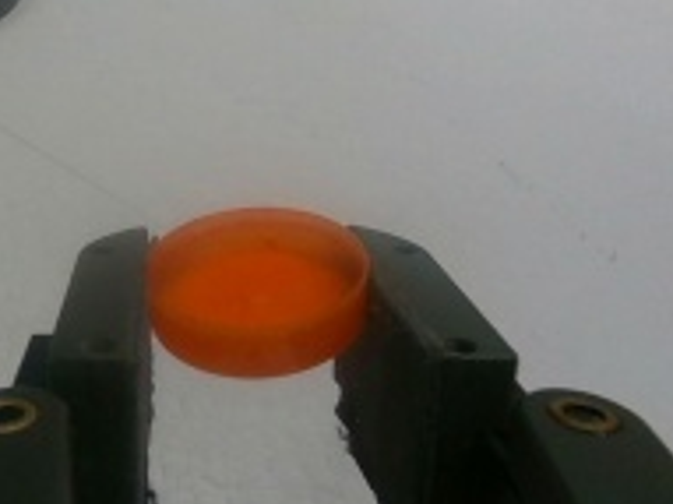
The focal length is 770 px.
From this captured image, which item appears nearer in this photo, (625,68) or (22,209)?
(22,209)

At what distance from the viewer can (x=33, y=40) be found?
23.6 centimetres

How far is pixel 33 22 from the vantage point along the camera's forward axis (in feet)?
0.796

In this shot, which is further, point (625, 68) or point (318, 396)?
point (625, 68)

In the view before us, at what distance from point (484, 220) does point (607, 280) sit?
3.4cm

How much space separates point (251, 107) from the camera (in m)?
0.234

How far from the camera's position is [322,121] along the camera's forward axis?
236 mm

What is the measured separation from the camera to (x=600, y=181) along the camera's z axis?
0.798 ft

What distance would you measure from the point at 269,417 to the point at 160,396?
23 millimetres

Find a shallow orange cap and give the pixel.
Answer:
[255,290]

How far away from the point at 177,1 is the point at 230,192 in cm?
10.0

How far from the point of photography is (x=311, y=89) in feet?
0.810

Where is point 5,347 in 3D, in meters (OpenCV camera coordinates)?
(-0.072, 0.021, 0.158)

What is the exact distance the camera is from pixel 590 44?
299 millimetres

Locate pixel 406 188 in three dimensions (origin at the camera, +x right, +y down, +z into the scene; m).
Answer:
(0.018, -0.018, 0.223)

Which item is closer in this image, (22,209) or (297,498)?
(297,498)

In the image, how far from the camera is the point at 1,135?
203 millimetres

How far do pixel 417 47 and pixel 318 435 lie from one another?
16.1cm
